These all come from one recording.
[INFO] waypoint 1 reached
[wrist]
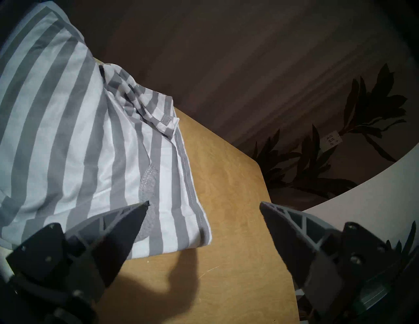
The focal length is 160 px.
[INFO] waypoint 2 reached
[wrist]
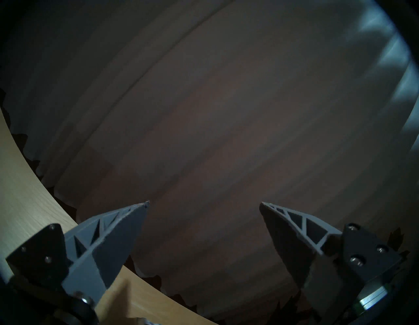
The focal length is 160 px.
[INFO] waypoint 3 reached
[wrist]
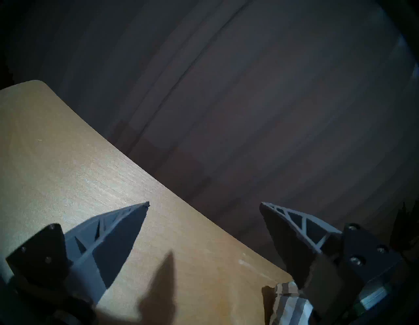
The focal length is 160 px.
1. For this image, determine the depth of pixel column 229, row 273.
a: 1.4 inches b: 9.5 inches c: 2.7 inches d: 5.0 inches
b
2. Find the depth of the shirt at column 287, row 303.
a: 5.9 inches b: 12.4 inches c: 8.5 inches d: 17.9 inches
c
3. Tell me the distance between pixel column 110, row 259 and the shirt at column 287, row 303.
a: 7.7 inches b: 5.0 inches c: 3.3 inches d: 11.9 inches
d
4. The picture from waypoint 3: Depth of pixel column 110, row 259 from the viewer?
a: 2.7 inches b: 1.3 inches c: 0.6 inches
a
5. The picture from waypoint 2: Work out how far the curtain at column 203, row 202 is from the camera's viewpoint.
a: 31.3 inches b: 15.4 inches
a
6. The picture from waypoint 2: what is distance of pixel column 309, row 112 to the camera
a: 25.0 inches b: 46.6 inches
a
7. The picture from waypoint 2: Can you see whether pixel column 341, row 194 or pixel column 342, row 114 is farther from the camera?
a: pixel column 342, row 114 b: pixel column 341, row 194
b
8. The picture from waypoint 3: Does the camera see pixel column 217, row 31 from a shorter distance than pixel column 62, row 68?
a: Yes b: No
a
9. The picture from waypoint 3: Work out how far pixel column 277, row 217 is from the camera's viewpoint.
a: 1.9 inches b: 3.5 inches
b
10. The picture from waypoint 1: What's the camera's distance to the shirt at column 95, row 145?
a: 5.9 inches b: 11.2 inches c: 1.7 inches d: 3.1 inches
a
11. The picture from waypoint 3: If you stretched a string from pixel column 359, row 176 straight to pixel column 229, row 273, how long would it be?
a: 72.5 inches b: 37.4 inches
b
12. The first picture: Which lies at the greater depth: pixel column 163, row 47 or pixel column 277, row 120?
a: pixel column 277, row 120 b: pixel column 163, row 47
a
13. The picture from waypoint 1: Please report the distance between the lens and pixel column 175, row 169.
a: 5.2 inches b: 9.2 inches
b
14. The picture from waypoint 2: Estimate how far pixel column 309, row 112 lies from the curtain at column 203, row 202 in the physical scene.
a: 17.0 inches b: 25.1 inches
b
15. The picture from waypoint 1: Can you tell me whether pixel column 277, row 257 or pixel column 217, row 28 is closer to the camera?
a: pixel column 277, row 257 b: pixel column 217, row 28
a
